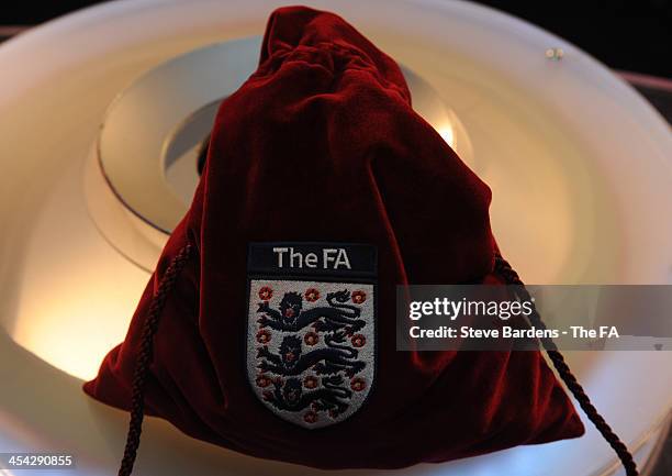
Judging by depth only, is the fa crest badge at (x=311, y=329) nearer to the viewer than point (x=528, y=141)? True or false?
true

In this picture, how far from the camera is point (x=362, y=126)? Tell me briefly.
Depth: 27.5 inches.

What's the depth of point (x=331, y=378) in this frame? Tell me briefly.
About 27.7 inches from the camera.

Quick one: depth of point (x=262, y=305)? Answer in a sentence.
That's 27.6 inches.

